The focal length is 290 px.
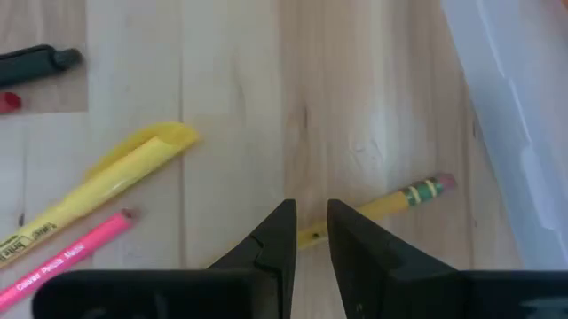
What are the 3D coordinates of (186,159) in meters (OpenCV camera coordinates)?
(-0.043, -0.001, 0.129)

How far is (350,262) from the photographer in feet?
0.26

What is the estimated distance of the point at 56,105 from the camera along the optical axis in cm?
13.1

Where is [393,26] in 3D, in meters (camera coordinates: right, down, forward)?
(0.049, -0.061, 0.129)

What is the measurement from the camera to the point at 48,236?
12.5 centimetres

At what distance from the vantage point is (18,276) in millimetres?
125

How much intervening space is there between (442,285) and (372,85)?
4.06 inches

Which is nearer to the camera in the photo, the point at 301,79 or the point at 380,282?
the point at 380,282

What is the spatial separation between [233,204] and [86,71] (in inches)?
3.62

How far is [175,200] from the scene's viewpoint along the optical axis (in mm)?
128

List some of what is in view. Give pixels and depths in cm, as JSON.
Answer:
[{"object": "pink pencil", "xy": [62, 258], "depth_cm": 12.4}, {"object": "yellow marker", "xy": [107, 190], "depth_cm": 12.3}, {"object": "yellow pencil", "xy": [395, 204], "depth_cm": 12.2}]

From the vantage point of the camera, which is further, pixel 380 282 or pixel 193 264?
pixel 193 264

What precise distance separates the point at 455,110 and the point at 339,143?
54mm

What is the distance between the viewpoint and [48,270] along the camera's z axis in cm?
12.3

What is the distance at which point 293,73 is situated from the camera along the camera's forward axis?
0.13 m

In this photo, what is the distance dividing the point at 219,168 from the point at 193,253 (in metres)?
0.04

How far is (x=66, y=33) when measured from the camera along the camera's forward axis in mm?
131

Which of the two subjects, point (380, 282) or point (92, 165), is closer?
point (380, 282)
